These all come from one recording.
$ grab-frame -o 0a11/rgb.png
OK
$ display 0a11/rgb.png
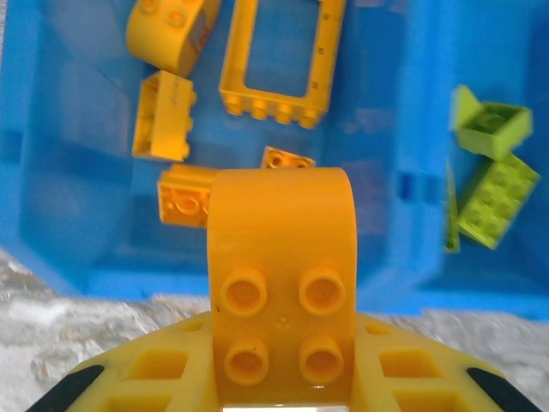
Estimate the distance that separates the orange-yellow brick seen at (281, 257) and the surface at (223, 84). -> 159 mm.
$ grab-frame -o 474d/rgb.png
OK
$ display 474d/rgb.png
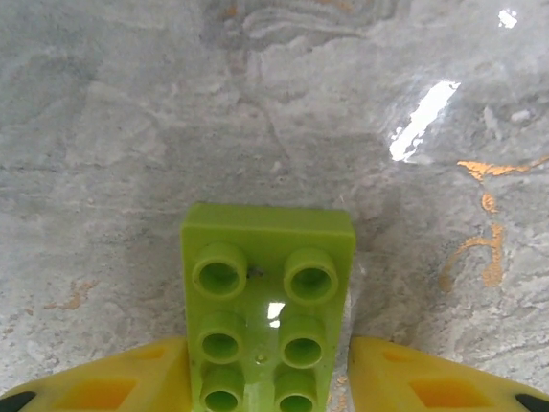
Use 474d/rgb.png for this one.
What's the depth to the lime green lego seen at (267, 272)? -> 70 mm.
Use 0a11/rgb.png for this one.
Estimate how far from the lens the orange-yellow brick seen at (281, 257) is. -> 68 mm.
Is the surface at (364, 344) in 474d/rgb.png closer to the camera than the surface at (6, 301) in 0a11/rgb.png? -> Yes.
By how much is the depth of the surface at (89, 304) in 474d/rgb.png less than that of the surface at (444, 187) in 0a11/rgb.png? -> 44 mm.
